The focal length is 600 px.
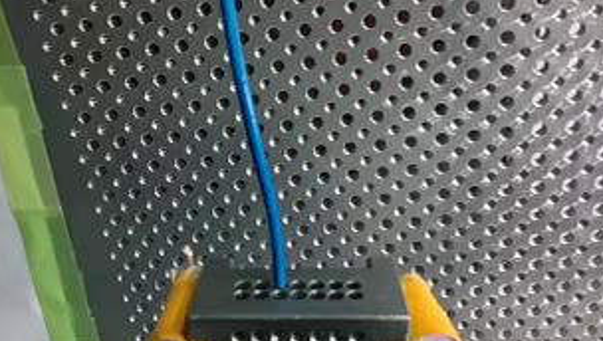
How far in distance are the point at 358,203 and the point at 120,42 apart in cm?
19.3

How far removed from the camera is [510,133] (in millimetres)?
394

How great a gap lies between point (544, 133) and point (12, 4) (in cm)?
35.2

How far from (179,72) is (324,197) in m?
0.130

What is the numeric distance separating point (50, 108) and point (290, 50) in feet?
0.568

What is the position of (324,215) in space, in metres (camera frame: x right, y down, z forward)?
(0.016, 0.032, 0.427)

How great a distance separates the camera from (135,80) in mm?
406

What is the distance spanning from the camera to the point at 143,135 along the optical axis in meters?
0.418

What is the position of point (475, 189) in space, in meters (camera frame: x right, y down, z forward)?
(0.119, 0.013, 0.413)

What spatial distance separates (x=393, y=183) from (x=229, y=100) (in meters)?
0.126

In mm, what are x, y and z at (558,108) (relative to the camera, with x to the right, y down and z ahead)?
(161, -39, 383)

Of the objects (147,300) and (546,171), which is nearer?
(546,171)

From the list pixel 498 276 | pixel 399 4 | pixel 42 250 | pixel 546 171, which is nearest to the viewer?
pixel 399 4

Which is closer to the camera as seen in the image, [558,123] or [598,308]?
[558,123]

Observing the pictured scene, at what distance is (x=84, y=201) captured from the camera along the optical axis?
0.443 m

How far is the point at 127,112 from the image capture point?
0.411 metres

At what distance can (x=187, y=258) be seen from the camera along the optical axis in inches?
17.88

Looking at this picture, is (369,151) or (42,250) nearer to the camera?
(369,151)

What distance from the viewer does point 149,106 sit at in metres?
0.408

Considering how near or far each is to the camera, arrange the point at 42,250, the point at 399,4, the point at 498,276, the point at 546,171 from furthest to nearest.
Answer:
the point at 42,250 → the point at 498,276 → the point at 546,171 → the point at 399,4

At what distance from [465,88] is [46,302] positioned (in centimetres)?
36.8

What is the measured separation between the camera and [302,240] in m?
0.437

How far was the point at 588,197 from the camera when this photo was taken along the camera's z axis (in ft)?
1.330
